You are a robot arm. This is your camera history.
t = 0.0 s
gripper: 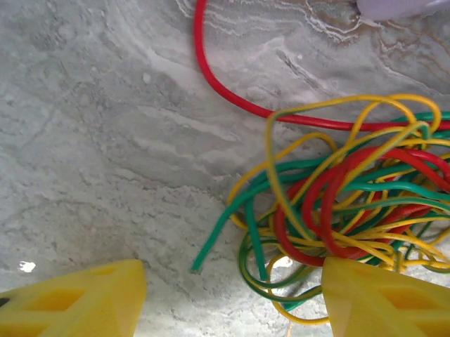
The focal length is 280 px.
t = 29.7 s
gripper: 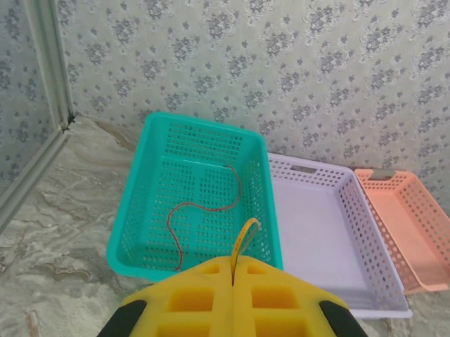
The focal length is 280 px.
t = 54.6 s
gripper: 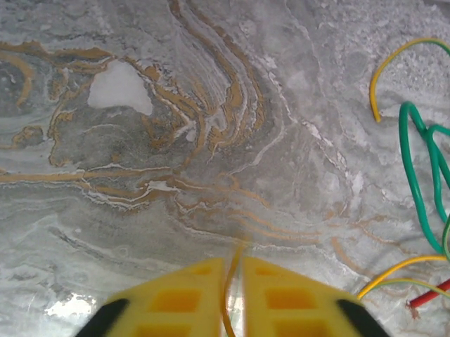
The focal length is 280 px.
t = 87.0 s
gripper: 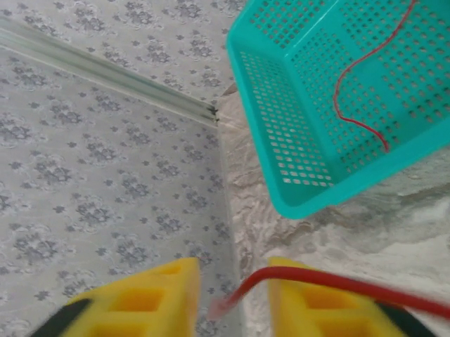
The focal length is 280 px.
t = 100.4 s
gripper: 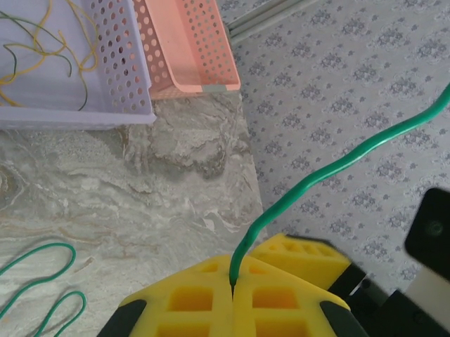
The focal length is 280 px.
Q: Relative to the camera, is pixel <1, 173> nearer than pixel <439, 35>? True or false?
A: true
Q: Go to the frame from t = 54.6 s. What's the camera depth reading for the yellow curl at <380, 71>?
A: 12.0 cm
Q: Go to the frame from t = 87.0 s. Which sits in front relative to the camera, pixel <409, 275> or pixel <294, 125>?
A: pixel <409, 275>
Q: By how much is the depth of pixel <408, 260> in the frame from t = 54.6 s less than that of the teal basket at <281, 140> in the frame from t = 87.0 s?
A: 21.7 cm
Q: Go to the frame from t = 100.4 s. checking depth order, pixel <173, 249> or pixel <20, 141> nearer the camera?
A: pixel <20, 141>
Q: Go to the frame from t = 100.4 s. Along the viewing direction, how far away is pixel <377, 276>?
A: 62.7 cm
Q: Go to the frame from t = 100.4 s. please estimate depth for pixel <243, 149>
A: 67.8 cm
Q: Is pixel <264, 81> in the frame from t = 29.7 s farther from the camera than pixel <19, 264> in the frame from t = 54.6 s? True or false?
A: true
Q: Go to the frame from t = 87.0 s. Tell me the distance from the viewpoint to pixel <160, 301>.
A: 6.6 cm
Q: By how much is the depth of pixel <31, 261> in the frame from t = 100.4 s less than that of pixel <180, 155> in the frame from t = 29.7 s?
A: 38.8 cm
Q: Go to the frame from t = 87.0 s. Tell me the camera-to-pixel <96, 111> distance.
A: 51.8 cm
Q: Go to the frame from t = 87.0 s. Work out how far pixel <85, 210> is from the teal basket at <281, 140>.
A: 31.2 cm
